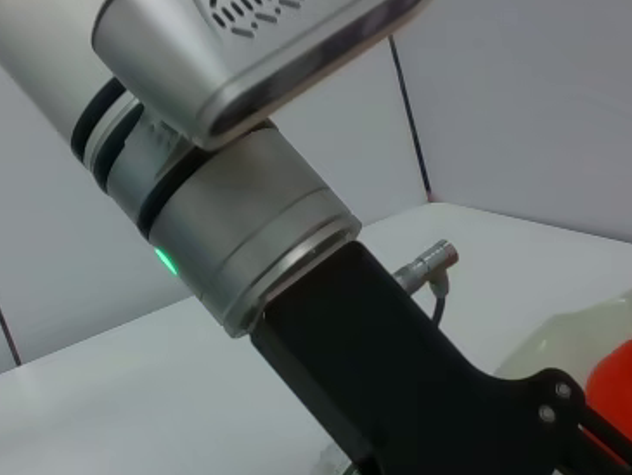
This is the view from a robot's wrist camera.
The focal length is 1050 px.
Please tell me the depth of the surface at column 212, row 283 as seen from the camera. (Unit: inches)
Depth: 12.4 in.

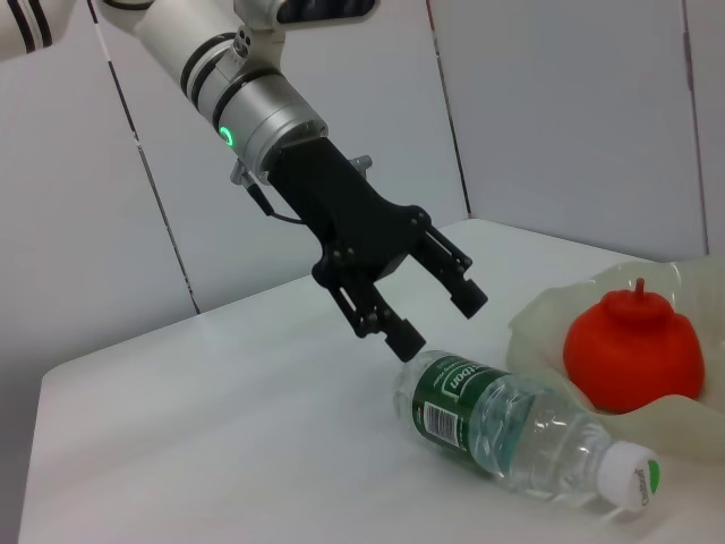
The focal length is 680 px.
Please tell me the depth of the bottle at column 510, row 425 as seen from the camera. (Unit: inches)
Depth: 15.1 in.

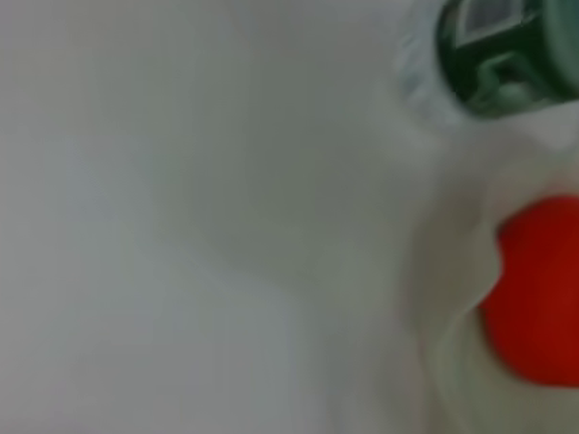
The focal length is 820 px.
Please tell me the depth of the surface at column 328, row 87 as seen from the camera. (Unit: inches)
Depth: 13.9 in.

